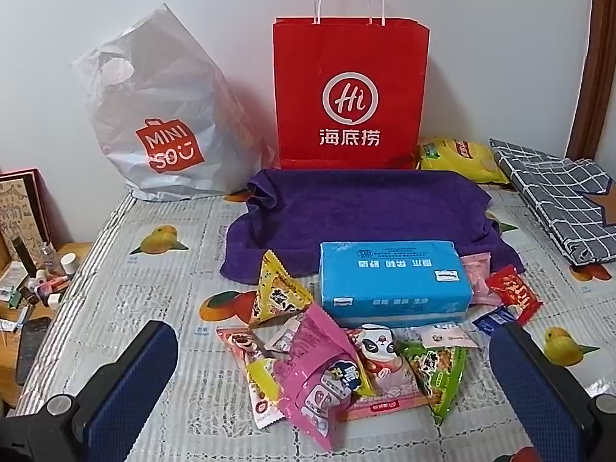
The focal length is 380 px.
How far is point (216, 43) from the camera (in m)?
0.59
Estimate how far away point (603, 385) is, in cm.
30.1
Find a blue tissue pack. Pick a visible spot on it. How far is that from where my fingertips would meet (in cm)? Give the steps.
Where the fingertips would meet: at (333, 315), depth ≈ 13.1 cm
Blue tissue pack: at (389, 282), depth ≈ 36.7 cm
Ahead = object depth − fingertip depth = 36.7 − 13.1 = 23.6 cm
Right of the fingertips ≈ 5.5 cm
Down from the fingertips ≈ 3.0 cm
Total distance = √(ahead² + right² + down²) = √(23.6² + 5.5² + 3.0²) = 24.4 cm
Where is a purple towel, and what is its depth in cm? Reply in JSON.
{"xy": [301, 208], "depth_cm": 56.9}
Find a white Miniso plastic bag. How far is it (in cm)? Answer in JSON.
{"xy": [169, 120], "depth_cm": 48.9}
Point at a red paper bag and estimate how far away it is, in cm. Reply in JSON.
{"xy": [348, 76], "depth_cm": 52.8}
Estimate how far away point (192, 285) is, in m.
0.43
